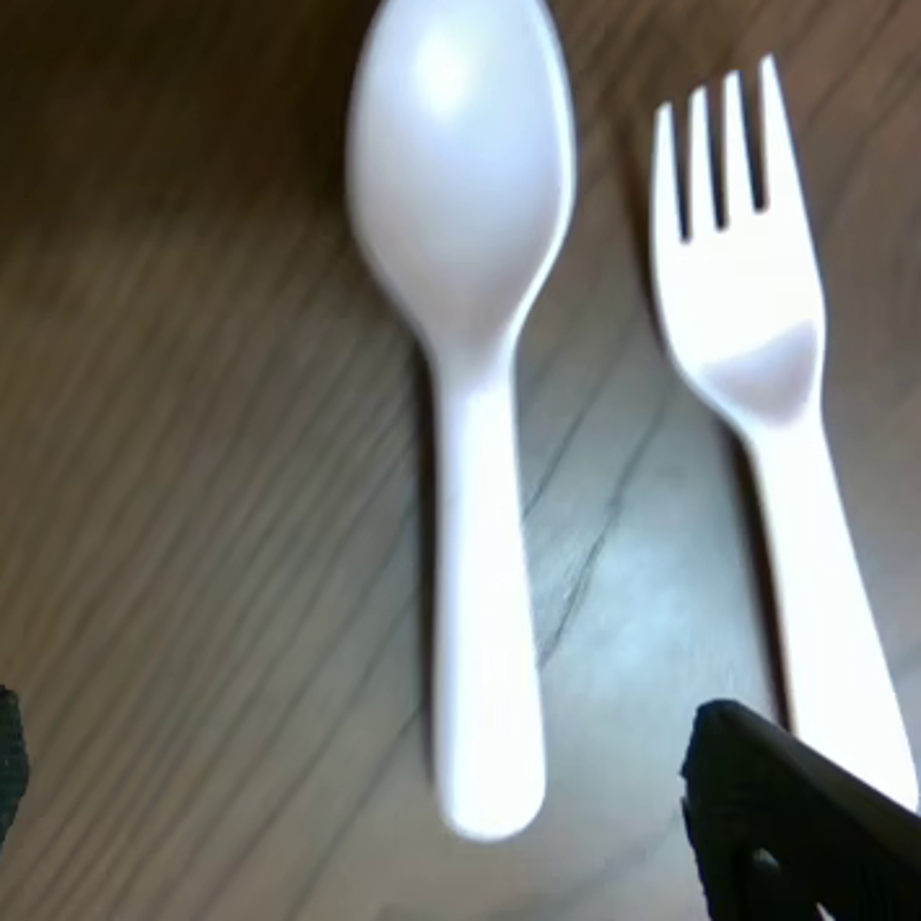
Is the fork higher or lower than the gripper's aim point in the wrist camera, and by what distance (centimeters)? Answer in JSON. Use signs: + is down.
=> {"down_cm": -4.1}
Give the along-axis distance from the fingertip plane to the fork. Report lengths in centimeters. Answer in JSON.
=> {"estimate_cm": 5.9}
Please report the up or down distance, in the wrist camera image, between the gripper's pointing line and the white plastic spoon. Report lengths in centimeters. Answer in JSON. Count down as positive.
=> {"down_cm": -6.4}
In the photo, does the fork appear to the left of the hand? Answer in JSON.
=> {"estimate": false}
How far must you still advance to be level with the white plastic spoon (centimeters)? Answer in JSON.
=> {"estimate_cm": 6.4}
